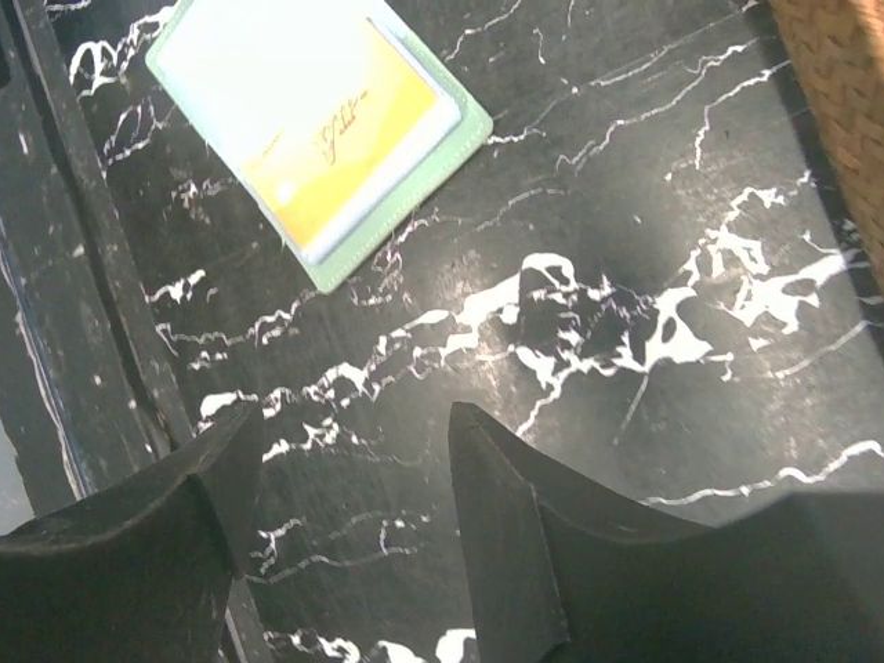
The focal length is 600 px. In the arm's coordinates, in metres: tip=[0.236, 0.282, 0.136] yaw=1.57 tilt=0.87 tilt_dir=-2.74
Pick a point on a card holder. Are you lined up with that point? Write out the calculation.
Card holder: at (307, 83)
Going straight down, the gripper lands at: (459, 354)
Error right in the picture ≈ -0.064 m
Error up in the picture ≈ 0.118 m
Picture right, in the arm's axes = (cos(yaw), sin(yaw)) = (cos(1.57), sin(1.57)) = (0.001, 1.000)
Picture up, in the arm's axes = (-sin(yaw), cos(yaw)) = (-1.000, 0.001)
Move = error right × picture right + error up × picture up = -0.064 × (0.001, 1.000) + 0.118 × (-1.000, 0.001) = (-0.118, -0.064) m
New position = tip + move = (0.236, 0.282) + (-0.118, -0.064) = (0.118, 0.218) m
Distance to move = √((-0.118)² + (-0.064)²) = 0.134 m
Lined up (within 0.02 m)? 0.134 ≥ 0.02, so no
